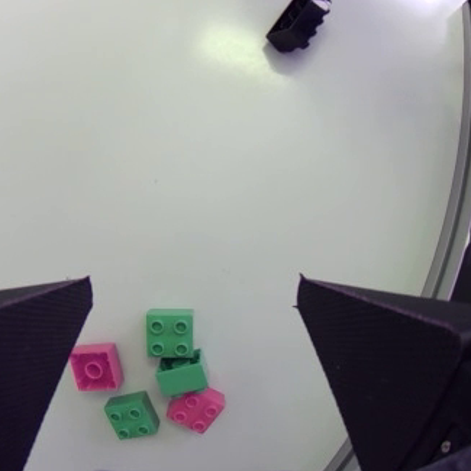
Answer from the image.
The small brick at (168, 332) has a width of 0.03 m.
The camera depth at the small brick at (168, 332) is 0.21 m.
